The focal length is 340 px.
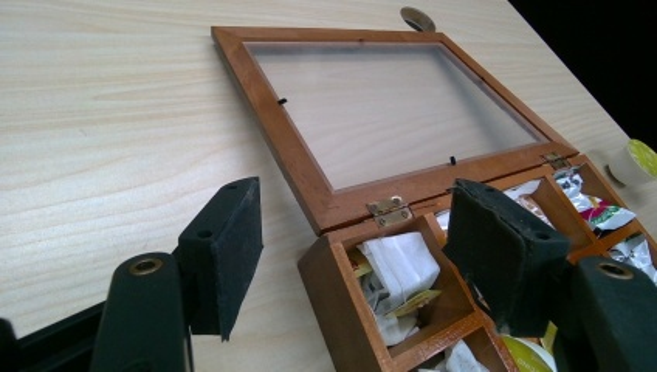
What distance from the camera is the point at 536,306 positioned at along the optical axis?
7.2cm

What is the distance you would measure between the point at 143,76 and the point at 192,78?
32mm

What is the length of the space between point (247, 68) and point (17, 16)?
0.151 metres

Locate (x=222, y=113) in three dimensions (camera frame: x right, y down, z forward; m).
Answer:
(-0.076, -0.052, 0.239)

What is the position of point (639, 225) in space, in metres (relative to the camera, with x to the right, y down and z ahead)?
(0.240, 0.030, 0.258)

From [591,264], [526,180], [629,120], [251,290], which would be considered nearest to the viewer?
[591,264]

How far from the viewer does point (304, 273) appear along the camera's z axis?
0.195 meters

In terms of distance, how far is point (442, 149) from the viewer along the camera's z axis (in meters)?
0.304

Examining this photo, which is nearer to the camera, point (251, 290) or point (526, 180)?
point (251, 290)

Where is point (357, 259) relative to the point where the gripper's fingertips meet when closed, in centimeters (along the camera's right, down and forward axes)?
(0.6, 3.1, 6.4)

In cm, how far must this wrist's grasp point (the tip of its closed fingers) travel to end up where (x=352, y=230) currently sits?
5.8

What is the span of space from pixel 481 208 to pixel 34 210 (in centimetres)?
20.6

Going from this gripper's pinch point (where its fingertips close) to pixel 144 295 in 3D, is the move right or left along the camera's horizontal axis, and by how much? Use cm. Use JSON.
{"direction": "left", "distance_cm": 4.2}

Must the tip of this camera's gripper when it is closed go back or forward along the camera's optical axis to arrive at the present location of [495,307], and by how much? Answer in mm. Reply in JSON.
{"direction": "back", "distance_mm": 35}

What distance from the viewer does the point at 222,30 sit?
26.1 centimetres

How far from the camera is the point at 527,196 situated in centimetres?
25.4

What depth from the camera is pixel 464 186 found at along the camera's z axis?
3.71 inches

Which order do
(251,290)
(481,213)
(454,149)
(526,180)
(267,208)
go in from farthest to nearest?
(454,149), (526,180), (267,208), (251,290), (481,213)

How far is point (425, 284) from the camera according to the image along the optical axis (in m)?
0.176

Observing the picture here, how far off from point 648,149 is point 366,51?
33.3 centimetres

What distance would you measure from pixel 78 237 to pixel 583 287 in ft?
0.675

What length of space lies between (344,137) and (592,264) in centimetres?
21.5

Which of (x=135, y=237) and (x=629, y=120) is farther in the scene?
(x=629, y=120)

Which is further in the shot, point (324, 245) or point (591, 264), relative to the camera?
point (324, 245)

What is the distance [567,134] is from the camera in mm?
402

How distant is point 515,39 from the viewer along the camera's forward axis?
1.589 feet

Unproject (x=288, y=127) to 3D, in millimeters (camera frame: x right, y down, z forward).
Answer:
(-24, -36, 208)
